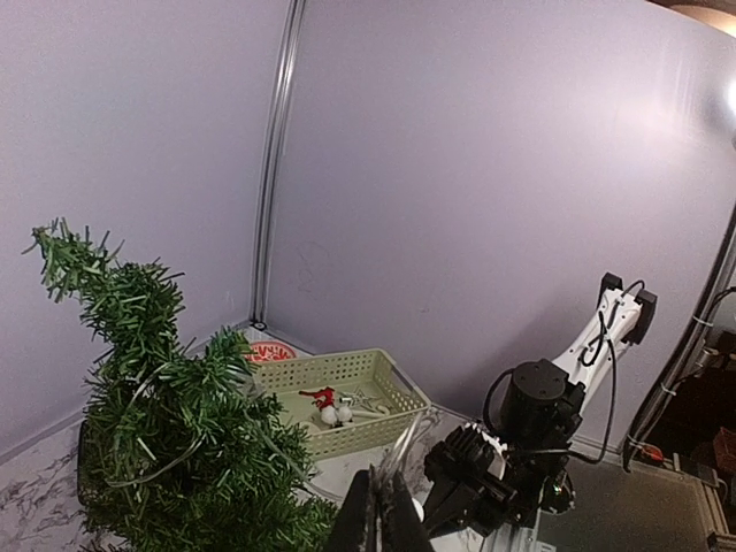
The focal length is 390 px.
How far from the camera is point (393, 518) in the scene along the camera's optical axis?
68 millimetres

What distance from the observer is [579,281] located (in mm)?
696

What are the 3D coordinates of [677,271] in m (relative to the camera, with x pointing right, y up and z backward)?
(0.592, 0.022, -0.600)

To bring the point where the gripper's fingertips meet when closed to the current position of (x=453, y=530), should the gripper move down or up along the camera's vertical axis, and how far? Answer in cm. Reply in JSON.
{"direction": "down", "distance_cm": 19.3}

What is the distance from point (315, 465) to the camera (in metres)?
0.609

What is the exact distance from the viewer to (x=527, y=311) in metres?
0.758

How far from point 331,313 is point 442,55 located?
2.136ft

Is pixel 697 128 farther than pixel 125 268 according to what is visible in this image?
Yes

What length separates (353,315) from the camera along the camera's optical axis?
94.2 cm

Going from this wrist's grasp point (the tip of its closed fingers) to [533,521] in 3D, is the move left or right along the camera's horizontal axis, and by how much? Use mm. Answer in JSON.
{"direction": "right", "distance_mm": 271}

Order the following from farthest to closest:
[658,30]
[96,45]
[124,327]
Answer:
[658,30], [96,45], [124,327]

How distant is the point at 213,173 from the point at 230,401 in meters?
0.670

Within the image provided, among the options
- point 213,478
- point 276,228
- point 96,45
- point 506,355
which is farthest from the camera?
point 276,228

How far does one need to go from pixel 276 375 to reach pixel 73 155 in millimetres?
554

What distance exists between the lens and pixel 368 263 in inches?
34.79

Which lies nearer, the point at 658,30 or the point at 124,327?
the point at 124,327

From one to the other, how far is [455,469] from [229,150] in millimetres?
756

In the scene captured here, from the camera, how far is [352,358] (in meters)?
0.826

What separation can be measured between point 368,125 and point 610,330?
2.029 feet

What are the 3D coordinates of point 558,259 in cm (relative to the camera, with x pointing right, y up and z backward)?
(35.9, 4.7, -70.3)

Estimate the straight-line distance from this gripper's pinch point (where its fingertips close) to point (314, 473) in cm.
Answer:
56.3

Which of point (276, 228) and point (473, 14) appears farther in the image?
point (276, 228)

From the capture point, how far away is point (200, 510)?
0.199 m

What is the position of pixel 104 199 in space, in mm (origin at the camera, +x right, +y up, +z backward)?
(-460, 142, -538)

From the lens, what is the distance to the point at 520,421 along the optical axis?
354 mm

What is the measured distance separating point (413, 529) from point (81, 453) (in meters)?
0.666

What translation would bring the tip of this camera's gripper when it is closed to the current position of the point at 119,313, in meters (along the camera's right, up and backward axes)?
(-0.134, 0.038, -0.078)
